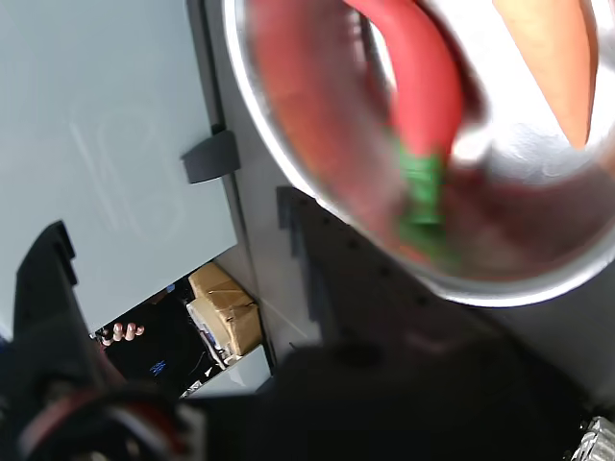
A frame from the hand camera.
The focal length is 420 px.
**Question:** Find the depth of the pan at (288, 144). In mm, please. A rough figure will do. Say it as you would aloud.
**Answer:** two hundred forty-two millimetres

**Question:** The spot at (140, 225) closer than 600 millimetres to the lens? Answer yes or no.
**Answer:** yes

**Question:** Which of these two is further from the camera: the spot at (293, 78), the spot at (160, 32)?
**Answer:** the spot at (160, 32)

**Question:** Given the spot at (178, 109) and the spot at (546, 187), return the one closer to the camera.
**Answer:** the spot at (546, 187)

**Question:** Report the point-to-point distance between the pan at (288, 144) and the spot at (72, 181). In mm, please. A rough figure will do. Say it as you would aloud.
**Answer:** two hundred seventy-six millimetres

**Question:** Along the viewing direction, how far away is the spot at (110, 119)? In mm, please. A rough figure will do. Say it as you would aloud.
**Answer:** three hundred eighty-eight millimetres

